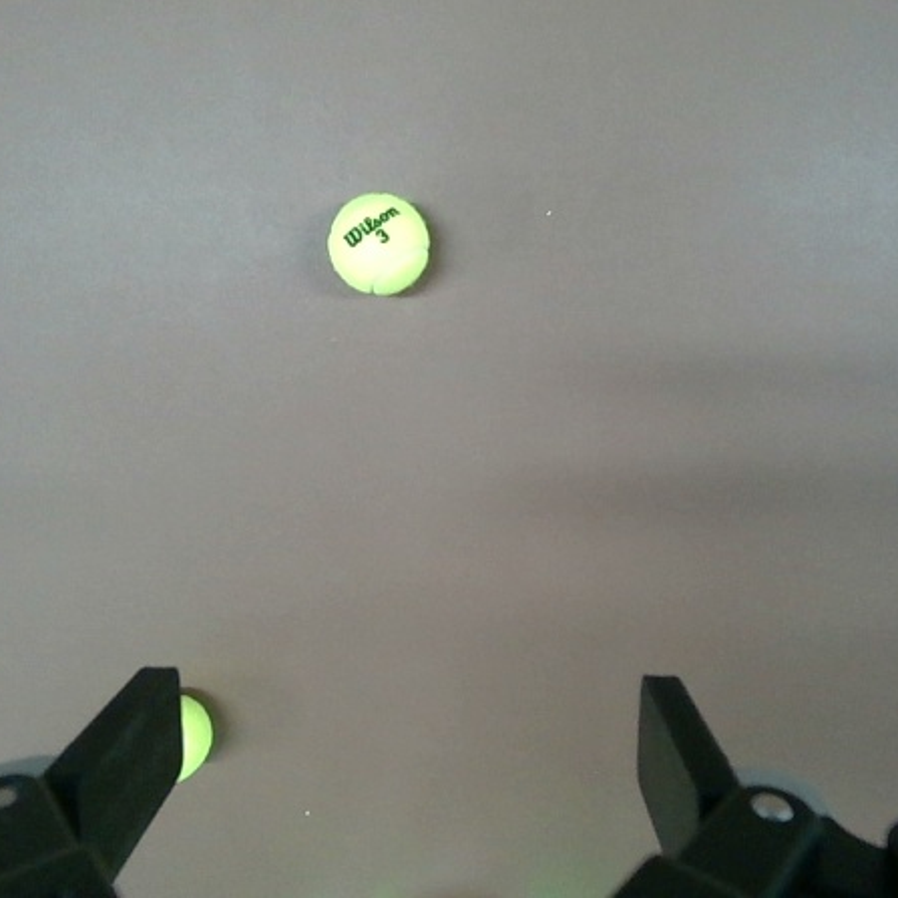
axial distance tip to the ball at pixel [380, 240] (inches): 14.1
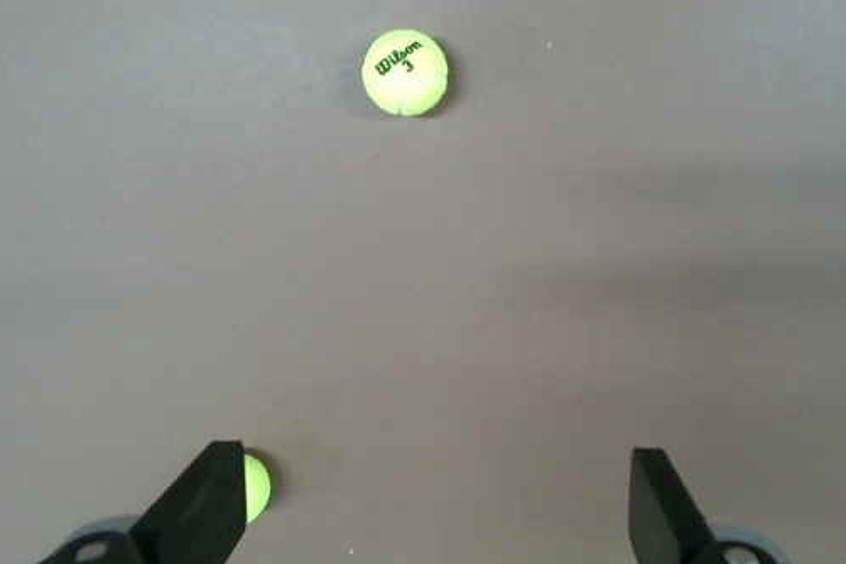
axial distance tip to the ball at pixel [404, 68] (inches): 14.0
